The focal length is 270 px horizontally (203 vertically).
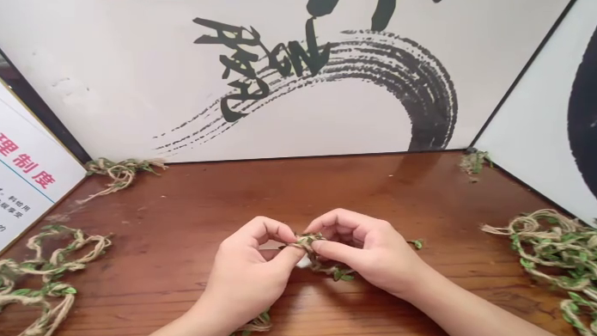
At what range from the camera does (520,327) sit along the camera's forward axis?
0.174 m

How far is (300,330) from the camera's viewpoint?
0.684 ft

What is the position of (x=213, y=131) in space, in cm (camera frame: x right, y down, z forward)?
(-14.3, -7.5, 47.9)

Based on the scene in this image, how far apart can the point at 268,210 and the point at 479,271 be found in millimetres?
269

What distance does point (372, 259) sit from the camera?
0.209 metres

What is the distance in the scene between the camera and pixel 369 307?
235 mm

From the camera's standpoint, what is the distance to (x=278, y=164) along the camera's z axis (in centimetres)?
50.9

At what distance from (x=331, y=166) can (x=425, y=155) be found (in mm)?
197

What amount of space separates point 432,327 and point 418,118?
423mm

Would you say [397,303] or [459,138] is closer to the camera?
[397,303]

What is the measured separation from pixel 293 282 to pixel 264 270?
91mm

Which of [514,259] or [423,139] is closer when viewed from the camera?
[514,259]

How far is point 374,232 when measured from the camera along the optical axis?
9.40 inches

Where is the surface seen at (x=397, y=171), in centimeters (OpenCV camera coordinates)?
(17.1, 1.3, 49.7)

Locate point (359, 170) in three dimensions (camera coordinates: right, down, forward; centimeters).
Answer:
(10.6, 1.0, 49.8)

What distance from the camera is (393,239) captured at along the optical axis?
0.233 metres

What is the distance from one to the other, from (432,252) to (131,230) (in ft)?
1.271

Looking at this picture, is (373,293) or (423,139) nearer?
(373,293)

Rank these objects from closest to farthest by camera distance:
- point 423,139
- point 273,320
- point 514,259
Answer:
point 273,320
point 514,259
point 423,139

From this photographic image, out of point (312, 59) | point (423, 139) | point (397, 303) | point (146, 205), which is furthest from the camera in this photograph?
point (423, 139)

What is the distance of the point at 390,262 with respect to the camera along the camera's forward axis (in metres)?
0.209

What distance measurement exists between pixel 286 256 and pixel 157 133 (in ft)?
1.234

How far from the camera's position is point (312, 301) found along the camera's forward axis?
241 mm
